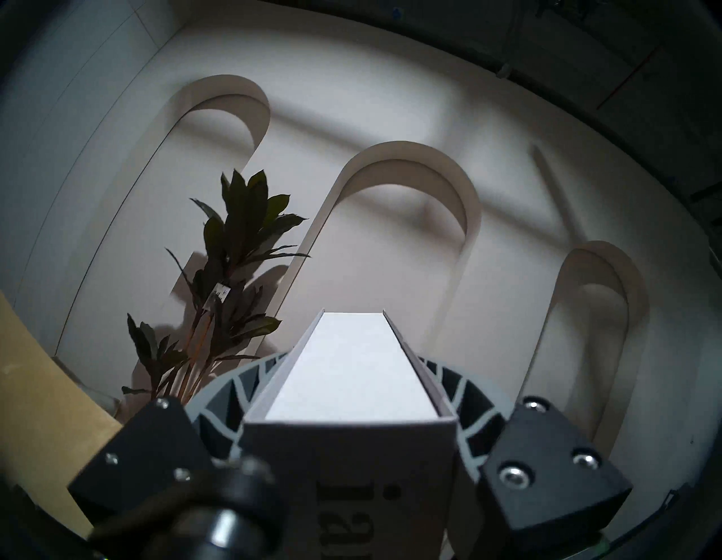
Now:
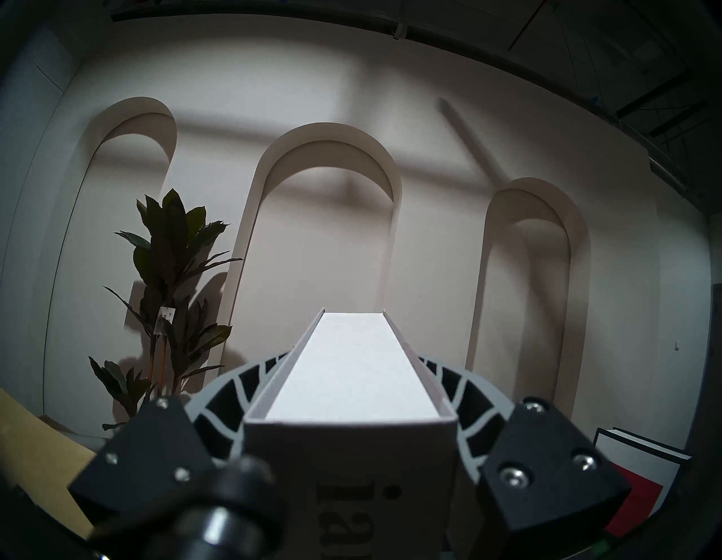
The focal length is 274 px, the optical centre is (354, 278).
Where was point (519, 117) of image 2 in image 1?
[605, 179]
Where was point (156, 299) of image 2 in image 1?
[217, 274]
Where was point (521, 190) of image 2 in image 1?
[593, 253]
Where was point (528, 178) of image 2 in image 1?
[605, 242]
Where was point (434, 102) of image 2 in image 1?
[526, 147]
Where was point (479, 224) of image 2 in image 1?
[551, 278]
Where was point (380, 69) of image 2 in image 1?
[478, 104]
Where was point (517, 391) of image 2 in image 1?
hidden
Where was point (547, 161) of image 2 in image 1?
[624, 230]
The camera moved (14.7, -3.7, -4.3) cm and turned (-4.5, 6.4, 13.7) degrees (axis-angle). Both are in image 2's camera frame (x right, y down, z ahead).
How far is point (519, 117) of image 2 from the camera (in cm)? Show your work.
Same point in image 1: (605, 179)
Lens distortion: too large to triangulate
Depth ≈ 161.7 cm
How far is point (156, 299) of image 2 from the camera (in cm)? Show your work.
Same point in image 1: (217, 274)
Lens distortion: too large to triangulate
Depth ≈ 107.0 cm
